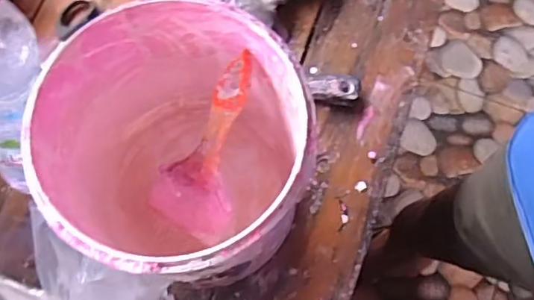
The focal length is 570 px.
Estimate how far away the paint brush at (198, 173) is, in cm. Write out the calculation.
Edges: (244, 49), (217, 238)
Actual span across the view: about 15.2 cm
Span in the image = sqrt((244 - 217)^2 + (238 - 49)^2) = 191 px
Depth = focal length * actual span / span in the image = 570 * 15.2 / 191 = 45.4 cm
